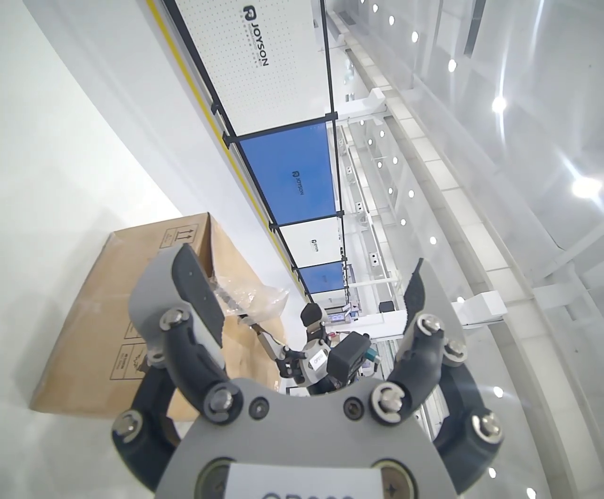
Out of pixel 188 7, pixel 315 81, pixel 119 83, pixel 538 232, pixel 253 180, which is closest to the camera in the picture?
pixel 119 83

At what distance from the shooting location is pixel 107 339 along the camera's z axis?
0.223 meters

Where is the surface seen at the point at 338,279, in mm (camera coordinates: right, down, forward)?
(662, 662, 4942)

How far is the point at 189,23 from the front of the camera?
1.544m

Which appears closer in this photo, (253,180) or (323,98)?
(323,98)

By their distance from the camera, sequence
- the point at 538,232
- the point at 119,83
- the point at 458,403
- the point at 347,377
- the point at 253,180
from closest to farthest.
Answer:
the point at 458,403 < the point at 347,377 < the point at 119,83 < the point at 253,180 < the point at 538,232

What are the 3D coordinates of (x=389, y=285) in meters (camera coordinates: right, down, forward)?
(2.421, 1.056, 6.689)

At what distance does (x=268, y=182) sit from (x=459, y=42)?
5804mm

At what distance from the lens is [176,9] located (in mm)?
1467

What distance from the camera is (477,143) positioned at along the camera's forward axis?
4.990 meters

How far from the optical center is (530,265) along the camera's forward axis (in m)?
4.516

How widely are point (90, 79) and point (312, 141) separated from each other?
6.104 feet

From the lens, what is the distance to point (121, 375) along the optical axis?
199mm

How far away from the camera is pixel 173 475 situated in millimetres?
47

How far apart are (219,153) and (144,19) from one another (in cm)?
101.8

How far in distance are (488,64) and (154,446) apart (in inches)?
271.46

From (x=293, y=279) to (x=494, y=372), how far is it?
487.8 centimetres

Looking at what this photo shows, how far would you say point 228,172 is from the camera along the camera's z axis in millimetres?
2244

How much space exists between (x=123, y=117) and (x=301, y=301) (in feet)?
14.172

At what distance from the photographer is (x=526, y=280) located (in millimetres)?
4631

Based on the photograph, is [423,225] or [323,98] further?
[423,225]

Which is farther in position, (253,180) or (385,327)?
(385,327)

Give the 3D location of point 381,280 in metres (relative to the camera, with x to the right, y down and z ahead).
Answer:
(2.132, 0.907, 6.538)
